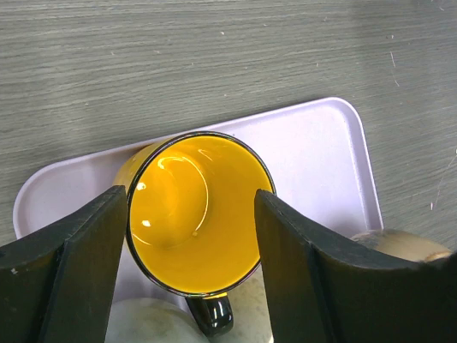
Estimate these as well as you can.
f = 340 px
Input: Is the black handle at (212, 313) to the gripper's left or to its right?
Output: right
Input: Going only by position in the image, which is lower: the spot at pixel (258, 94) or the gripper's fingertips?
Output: the gripper's fingertips
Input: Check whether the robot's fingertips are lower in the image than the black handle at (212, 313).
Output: no
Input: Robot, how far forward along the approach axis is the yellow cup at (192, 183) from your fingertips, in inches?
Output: 2.6
